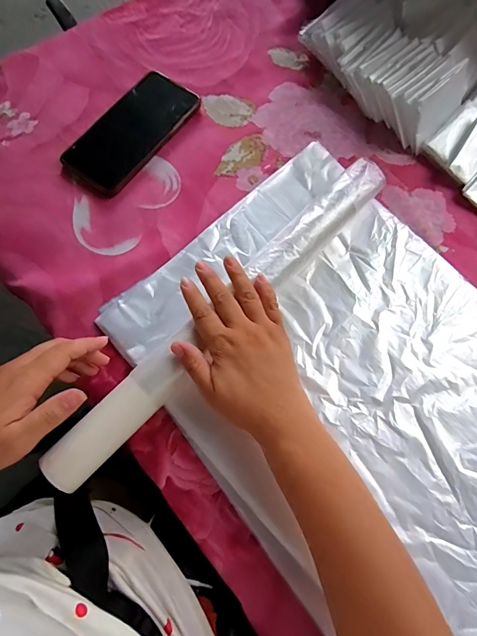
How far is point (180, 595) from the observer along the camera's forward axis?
0.976 ft

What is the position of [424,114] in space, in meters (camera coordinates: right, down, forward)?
(0.203, -0.222, 0.392)

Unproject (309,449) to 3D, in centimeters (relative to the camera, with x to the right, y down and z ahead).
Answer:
(5.1, 9.4, 25.5)

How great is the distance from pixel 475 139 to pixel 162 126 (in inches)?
13.97

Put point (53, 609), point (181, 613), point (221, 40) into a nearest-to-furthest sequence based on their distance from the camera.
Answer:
point (53, 609) → point (181, 613) → point (221, 40)

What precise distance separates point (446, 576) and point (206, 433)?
0.23 m

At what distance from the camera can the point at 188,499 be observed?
32.0 cm

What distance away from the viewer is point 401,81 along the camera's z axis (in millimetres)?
396

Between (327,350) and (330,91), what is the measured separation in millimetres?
324

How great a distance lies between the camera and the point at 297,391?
27.9 centimetres

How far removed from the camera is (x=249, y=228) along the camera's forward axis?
0.37 m

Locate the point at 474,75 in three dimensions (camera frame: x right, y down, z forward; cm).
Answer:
(28.6, -29.3, 43.5)

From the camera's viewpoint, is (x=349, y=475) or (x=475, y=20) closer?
(x=349, y=475)

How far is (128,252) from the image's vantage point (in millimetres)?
375

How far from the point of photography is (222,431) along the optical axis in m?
0.33

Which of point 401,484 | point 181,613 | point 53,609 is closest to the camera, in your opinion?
point 53,609

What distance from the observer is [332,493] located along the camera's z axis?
245 millimetres

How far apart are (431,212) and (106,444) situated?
40.6 cm

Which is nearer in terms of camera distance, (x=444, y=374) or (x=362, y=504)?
(x=362, y=504)

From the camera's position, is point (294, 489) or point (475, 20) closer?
point (294, 489)

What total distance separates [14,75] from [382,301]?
0.50m

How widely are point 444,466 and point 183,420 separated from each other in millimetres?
239

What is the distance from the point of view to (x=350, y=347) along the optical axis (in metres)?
0.35
